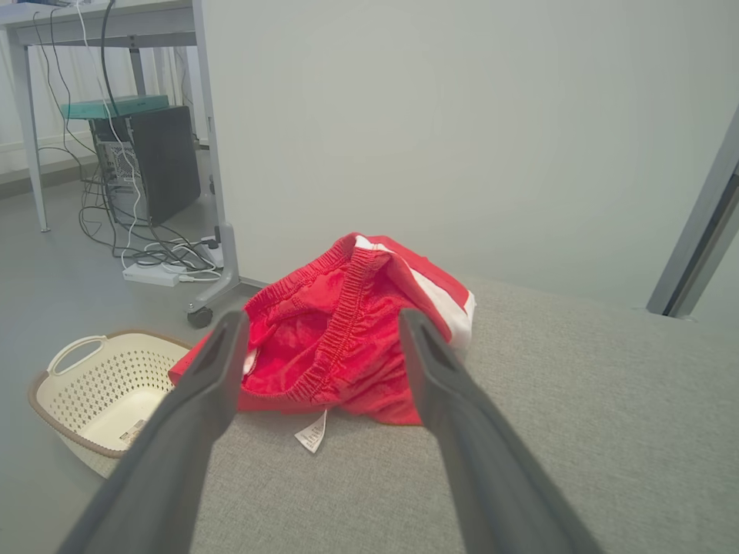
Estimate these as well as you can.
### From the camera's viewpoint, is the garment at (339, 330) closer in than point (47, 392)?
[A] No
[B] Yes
[B]

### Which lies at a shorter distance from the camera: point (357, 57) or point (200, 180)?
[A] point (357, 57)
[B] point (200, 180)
[A]

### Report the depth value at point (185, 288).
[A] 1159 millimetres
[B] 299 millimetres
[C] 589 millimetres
[A]

